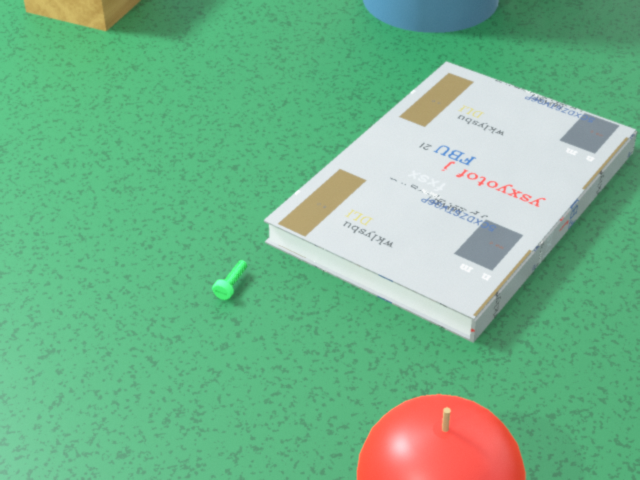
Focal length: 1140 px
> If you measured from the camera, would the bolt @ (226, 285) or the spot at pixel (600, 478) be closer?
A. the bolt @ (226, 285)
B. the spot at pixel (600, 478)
B
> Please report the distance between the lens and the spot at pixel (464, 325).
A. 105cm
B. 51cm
B
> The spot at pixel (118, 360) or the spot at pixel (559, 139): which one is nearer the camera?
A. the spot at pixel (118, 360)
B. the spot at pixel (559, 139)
A
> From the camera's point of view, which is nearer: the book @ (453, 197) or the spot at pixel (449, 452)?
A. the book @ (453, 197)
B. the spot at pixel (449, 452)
B
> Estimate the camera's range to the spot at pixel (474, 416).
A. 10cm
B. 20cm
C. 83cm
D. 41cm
D
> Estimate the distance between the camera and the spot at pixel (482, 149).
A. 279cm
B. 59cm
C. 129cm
B
